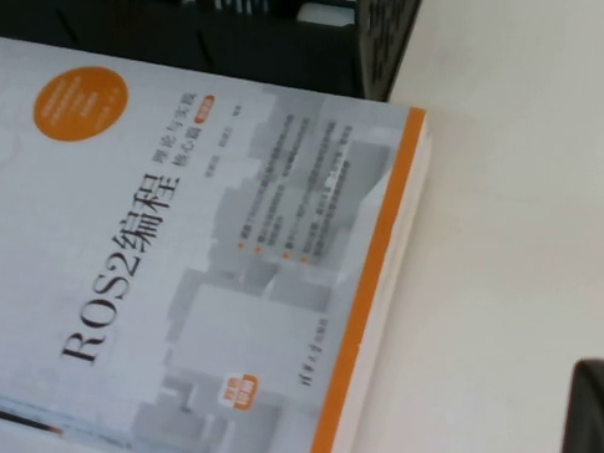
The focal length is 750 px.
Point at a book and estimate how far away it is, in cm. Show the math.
Position in the image: (167, 245)
Endpoints: (125, 452), (189, 71)
Apparent span = √((189 − 125)² + (452 − 71)²) = 386 px
True span ≈ 19.7 cm
Depth = focal length × true span / apparent span = 750 × 19.7 / 386 = 38.3 cm
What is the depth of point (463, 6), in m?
0.482
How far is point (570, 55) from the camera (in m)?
0.450
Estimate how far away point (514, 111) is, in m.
0.433
